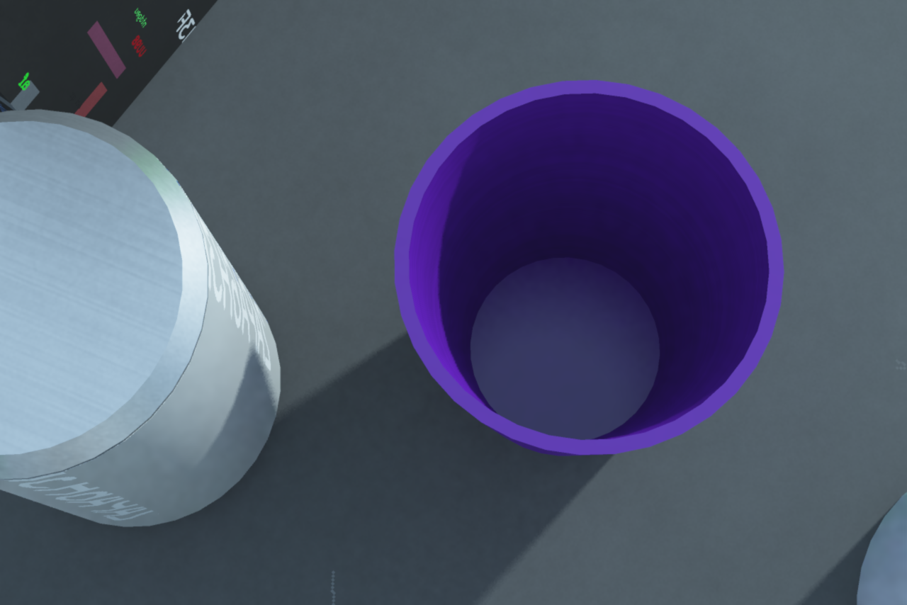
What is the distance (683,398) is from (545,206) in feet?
0.21

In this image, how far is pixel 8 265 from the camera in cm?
27.2

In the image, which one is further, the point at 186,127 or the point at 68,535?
the point at 186,127

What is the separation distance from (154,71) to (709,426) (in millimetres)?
181

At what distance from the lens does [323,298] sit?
383 mm

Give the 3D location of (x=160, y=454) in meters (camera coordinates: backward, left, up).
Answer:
(-0.294, 0.060, -0.031)

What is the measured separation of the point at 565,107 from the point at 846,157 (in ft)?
0.39

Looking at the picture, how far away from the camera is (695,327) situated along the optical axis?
34.1cm

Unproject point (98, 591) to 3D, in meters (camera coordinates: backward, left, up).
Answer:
(-0.366, 0.091, -0.074)

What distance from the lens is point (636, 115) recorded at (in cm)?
30.5

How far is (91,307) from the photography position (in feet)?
0.89

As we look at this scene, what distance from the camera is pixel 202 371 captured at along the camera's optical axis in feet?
0.93

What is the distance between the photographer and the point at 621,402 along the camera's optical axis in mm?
371

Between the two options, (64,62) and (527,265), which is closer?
(64,62)

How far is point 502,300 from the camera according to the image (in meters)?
0.38

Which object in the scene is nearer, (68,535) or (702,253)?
(702,253)

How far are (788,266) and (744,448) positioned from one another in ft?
0.17

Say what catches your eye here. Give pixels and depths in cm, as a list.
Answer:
- cup (588, 268): 37.9 cm
